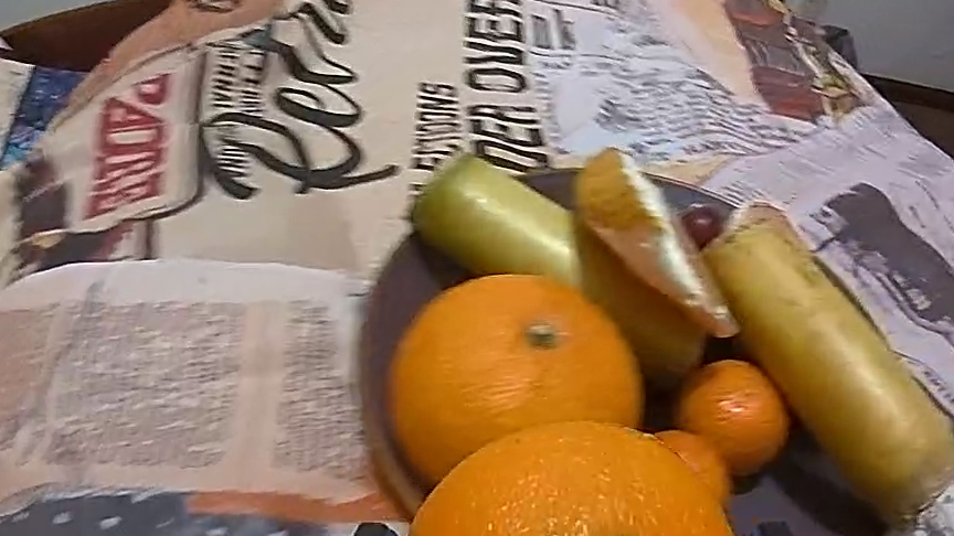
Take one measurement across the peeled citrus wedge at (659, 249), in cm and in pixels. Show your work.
Physical size ≈ 1.9 cm
Edge pixels: (632, 274), (684, 227)
Size in the image = √((684 − 632)² + (274 − 227)²) = 70 px
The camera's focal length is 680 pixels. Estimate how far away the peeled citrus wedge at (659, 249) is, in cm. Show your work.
Distance from the camera = focal length × physical size ÷ size in the image = 680 × 1.9 ÷ 70 = 18.5 cm
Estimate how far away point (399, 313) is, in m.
0.214
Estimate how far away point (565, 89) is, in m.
0.406
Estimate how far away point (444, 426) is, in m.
0.158
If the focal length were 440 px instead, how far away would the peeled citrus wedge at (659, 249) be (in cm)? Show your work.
Distance from the camera = focal length × physical size ÷ size in the image = 440 × 1.9 ÷ 70 = 11.9 cm
